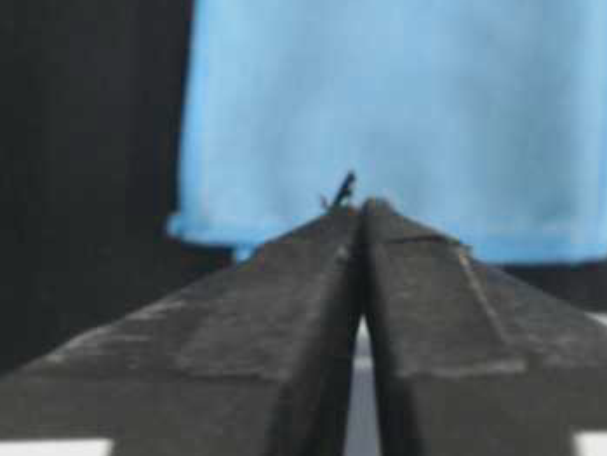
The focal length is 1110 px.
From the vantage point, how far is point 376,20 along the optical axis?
1.273 feet

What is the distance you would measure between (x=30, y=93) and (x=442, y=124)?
0.149m

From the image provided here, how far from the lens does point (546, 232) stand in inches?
14.66

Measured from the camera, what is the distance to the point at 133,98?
399 mm

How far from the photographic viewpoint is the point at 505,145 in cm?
37.8

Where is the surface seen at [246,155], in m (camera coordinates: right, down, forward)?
(-0.020, -0.025, 0.385)

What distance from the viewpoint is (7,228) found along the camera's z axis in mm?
398

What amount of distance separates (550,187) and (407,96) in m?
0.059

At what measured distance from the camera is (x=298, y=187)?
0.382 m

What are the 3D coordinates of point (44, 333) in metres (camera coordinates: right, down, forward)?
(-0.089, 0.036, 0.389)

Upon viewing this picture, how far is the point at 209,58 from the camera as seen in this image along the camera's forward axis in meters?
0.392

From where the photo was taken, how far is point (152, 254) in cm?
39.0

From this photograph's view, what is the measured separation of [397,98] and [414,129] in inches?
0.50

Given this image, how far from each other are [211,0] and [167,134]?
1.98 inches

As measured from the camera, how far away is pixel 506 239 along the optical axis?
37.4 centimetres

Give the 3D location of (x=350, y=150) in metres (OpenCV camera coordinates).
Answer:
(0.016, -0.027, 0.383)

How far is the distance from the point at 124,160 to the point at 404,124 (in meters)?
0.100

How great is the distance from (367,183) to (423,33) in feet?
0.187
